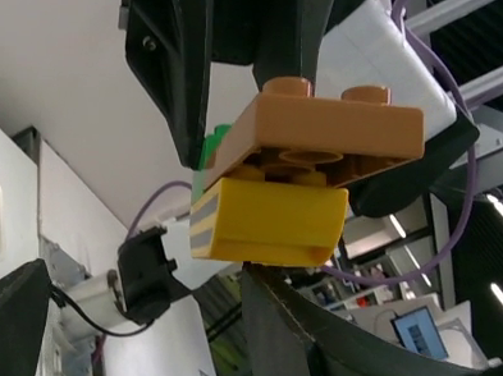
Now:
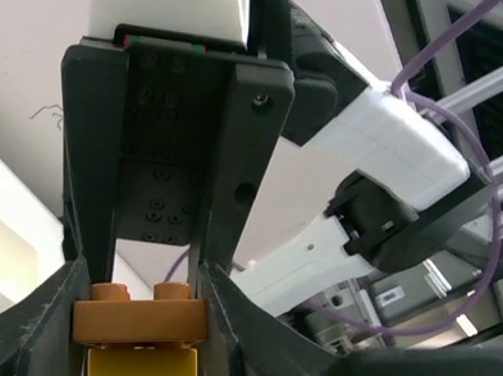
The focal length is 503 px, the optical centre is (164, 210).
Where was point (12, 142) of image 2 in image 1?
out of view
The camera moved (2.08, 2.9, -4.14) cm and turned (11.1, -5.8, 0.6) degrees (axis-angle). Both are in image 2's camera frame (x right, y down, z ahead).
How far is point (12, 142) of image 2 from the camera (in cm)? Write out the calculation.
In image 1: out of view, so can't triangulate
Estimated depth ~ 75.0 cm
